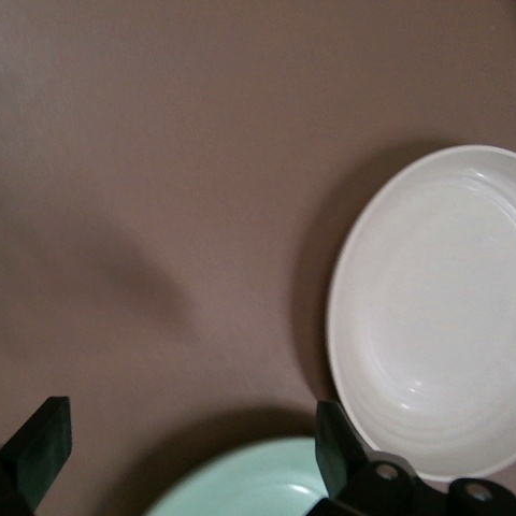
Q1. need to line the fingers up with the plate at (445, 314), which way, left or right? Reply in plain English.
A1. Easy: right.

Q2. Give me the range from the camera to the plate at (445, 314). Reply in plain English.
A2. Its depth is about 26.7 centimeters.

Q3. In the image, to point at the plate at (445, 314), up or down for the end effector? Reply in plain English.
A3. Move up in the image.

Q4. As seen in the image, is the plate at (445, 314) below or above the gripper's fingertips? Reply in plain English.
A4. In the image, the plate at (445, 314) is above the gripper's fingertips.

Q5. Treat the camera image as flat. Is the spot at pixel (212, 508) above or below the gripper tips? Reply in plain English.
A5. In the camera image, the spot at pixel (212, 508) is below the gripper tips.

